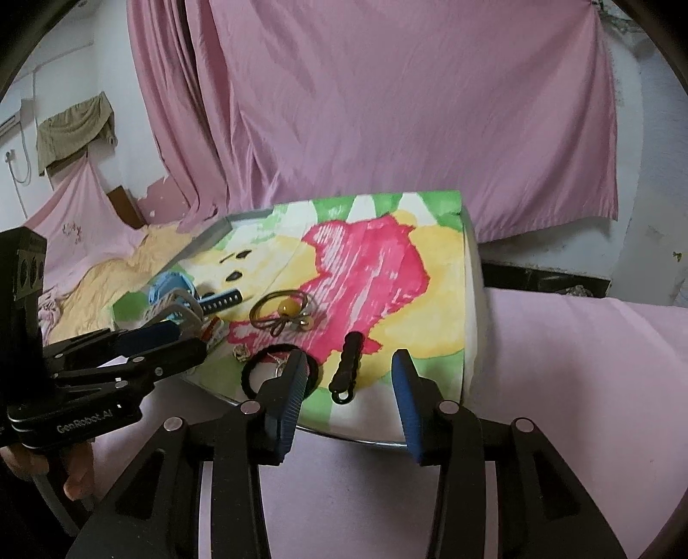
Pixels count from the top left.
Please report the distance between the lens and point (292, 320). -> 7.4 inches
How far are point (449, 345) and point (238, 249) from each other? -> 11.5 inches
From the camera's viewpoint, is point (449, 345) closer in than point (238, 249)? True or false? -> True
